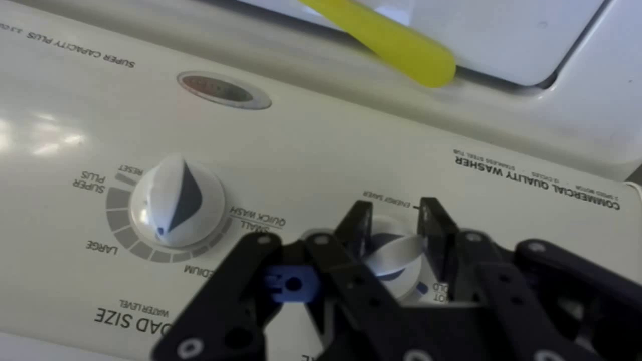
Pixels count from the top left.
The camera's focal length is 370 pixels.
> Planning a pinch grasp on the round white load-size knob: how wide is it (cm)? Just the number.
3.9
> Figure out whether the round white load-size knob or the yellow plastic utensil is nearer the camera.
round white load-size knob
